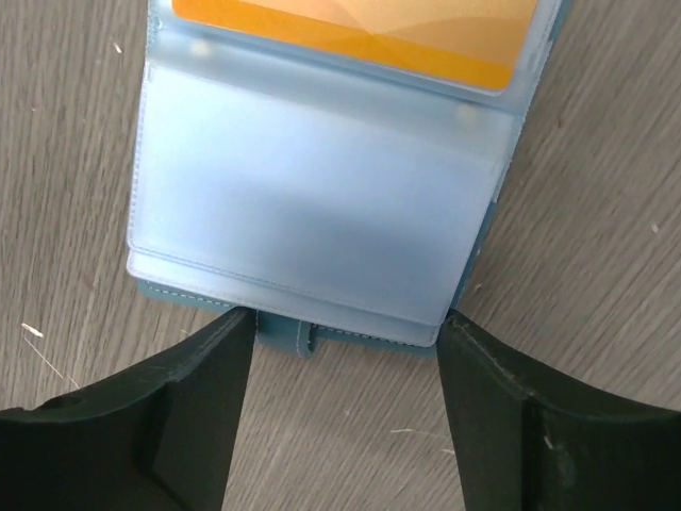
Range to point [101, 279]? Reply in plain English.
It's about 161 mm away.
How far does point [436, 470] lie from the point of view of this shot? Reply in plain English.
The depth is 180 mm.
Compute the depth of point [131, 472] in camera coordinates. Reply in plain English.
68 mm.
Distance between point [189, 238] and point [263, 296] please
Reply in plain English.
My estimate is 26 mm.
